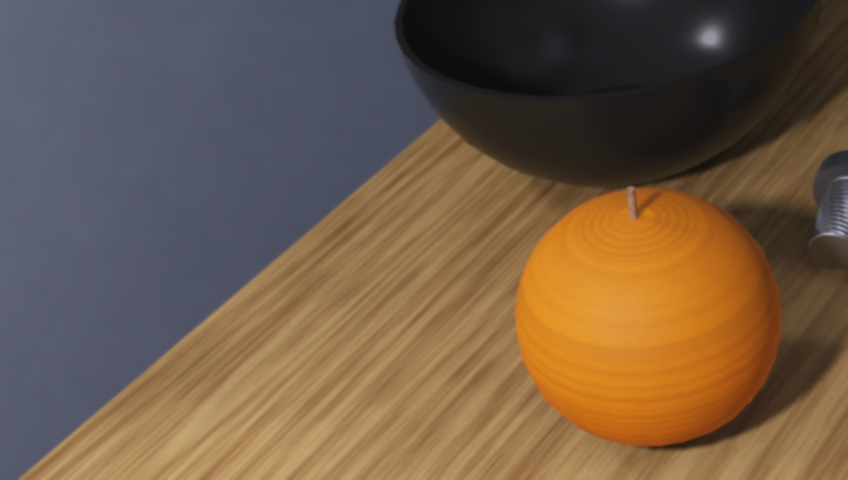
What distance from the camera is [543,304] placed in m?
0.427

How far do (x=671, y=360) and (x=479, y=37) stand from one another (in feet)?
0.821

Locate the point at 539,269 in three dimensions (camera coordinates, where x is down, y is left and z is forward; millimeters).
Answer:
(9, -34, 435)

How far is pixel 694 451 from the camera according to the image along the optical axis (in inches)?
17.72

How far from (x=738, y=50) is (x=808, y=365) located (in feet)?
0.588

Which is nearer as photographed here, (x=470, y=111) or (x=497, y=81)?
(x=470, y=111)

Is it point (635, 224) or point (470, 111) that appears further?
point (470, 111)

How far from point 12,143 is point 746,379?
22.93 inches

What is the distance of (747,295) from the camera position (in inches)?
16.46

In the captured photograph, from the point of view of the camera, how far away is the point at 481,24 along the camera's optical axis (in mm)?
628

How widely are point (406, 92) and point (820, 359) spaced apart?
0.735m

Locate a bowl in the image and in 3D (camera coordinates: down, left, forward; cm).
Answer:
(603,63), at (-7.6, -7.7, 63.6)

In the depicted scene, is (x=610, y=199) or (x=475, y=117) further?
(x=475, y=117)

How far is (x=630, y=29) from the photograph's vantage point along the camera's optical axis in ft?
2.092

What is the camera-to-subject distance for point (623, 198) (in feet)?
1.442

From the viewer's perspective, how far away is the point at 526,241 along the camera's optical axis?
0.555 m

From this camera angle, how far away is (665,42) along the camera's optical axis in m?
0.631

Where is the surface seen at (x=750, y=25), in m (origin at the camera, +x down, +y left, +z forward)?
(-0.088, -0.133, 0.604)
